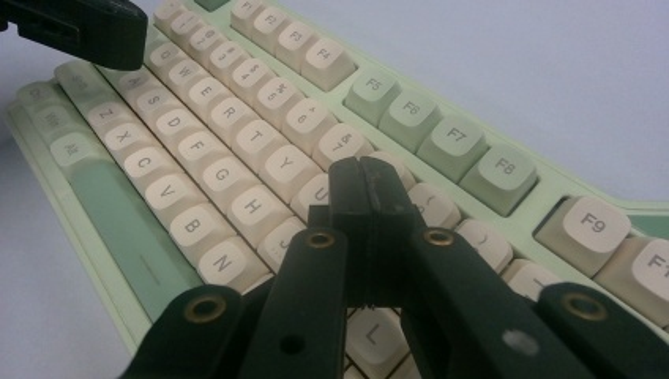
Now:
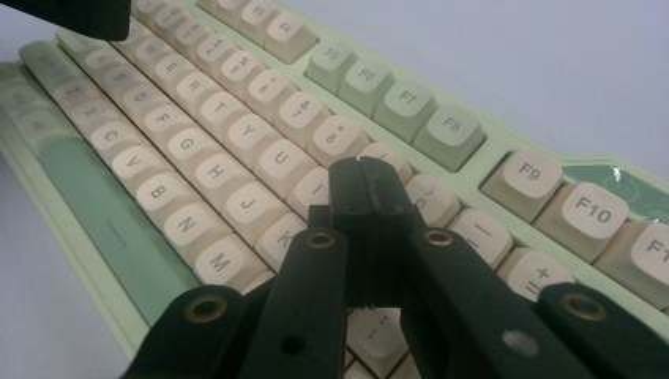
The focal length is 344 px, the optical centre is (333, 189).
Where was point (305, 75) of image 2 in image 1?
[343, 103]
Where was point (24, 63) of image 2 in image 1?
[58, 83]
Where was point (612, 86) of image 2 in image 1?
[665, 119]
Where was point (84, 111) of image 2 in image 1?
[117, 135]
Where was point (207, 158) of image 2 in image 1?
[243, 191]
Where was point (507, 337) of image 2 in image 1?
on the gripper
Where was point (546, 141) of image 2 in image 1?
[594, 178]
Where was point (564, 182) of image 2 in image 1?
[631, 233]
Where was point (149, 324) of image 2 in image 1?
hidden
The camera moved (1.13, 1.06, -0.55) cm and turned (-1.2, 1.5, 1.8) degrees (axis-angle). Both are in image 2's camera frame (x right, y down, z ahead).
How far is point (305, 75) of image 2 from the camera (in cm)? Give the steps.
Same point in image 1: (343, 103)
Lens distortion: small
Corrected for the turn = (343, 103) rotated by (1.2, -1.5, -1.8) degrees = (331, 95)
Parallax in x = 331 - 305 = 26 px
Pixels from centre = 331 - 333 = -2 px
Depth = (focal length * move right - pixels from centre * move ahead) / parallax = (344 * 1.13 - (-2) * (-0.55)) / 26 = (388.72 - 1.1) / 26 = 387.62 / 26 = 14.9 cm
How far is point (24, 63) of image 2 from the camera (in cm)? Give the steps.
Same point in image 1: (58, 83)
Lens distortion: small
Corrected for the turn = (58, 83) rotated by (1.2, -1.5, -1.8) degrees = (38, 82)
Parallax in y = 82 - 63 = 19 px
Pixels from centre = 82 - 189 = -107 px
Depth = (focal length * move down - pixels from centre * move ahead) / parallax = (344 * 1.06 - (-107) * (-0.55)) / 19 = (364.64 - 58.85) / 19 = 305.79 / 19 = 16.1 cm
